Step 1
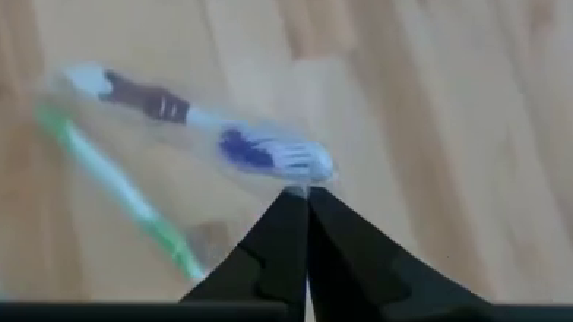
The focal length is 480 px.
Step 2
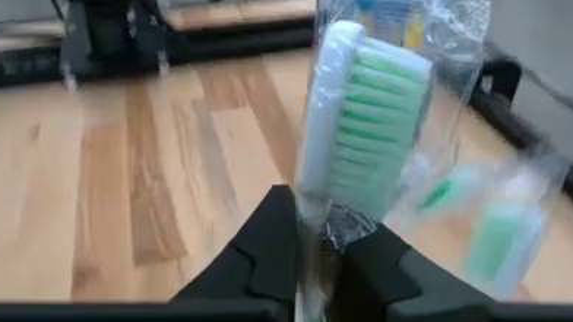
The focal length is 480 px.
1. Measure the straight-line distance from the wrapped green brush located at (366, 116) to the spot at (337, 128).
Approx. 5 mm.
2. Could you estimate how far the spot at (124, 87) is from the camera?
Approx. 535 mm.
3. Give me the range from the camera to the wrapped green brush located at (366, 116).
Approx. 78 mm.
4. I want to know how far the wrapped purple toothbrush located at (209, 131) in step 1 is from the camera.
Approx. 264 mm.
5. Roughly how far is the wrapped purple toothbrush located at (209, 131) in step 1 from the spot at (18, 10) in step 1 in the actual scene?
Approx. 122 mm.
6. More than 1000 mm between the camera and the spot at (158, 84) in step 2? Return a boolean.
False
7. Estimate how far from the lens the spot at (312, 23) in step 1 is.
Approx. 290 mm.
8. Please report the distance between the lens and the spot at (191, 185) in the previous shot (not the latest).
Approx. 258 mm.
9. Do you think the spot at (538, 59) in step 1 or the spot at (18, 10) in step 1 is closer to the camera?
The spot at (18, 10) in step 1.
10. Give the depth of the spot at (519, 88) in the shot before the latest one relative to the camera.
Approx. 330 mm.
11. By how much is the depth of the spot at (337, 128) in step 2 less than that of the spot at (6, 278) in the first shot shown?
148 mm.
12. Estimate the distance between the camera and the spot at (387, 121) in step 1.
Approx. 297 mm.
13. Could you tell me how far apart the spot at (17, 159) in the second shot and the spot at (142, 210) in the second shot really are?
Approx. 148 mm.
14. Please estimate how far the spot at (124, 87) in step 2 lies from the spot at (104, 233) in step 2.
Approx. 221 mm.
